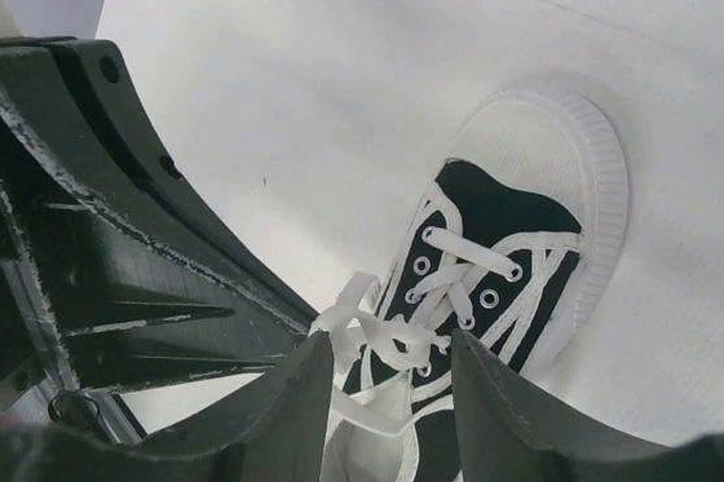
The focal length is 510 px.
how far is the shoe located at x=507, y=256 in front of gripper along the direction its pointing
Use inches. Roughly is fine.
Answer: 3 in.
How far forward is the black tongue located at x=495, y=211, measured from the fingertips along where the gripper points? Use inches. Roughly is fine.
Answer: 4 in.
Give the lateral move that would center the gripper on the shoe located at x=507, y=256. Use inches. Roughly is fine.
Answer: Right 2 in.
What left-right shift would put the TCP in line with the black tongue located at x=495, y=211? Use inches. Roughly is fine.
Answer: Right 2 in.
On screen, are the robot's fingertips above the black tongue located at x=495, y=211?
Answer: No.
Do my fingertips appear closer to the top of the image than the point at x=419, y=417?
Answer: Yes.
